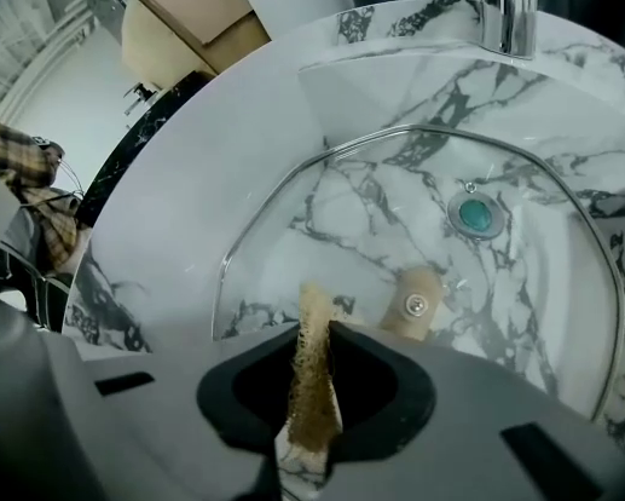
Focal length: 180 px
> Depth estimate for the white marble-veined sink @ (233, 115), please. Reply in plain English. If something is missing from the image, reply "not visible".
Around 4.9 inches.
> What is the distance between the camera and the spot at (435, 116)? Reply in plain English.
About 4.6 inches from the camera.
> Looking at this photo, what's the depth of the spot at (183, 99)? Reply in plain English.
13.5 inches from the camera.
